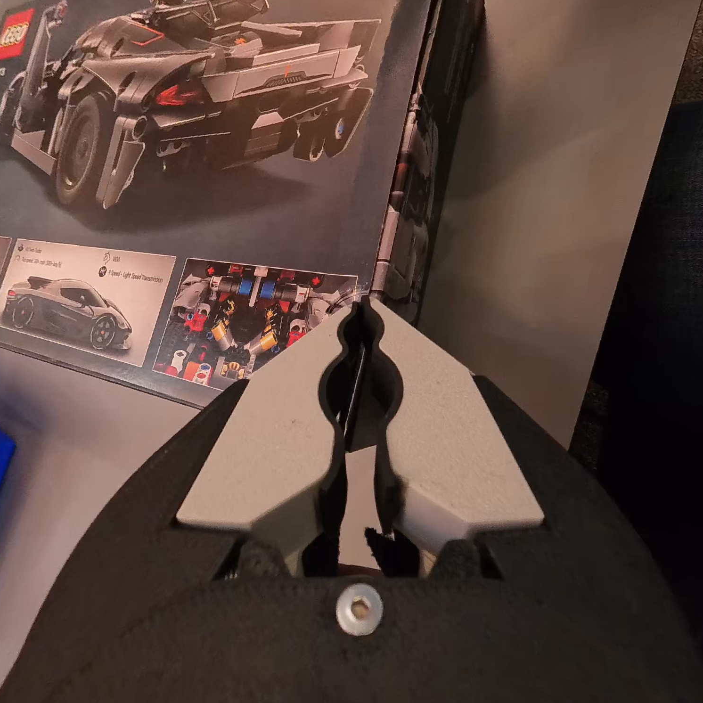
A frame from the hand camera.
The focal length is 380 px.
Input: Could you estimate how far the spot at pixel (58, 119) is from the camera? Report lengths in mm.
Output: 261
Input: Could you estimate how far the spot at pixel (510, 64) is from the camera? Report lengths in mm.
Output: 209
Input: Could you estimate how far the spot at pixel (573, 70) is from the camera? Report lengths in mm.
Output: 195
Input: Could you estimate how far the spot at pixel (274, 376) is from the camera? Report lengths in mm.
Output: 96
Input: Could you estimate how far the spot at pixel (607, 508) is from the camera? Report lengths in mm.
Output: 64
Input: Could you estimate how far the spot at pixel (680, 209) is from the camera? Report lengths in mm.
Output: 201
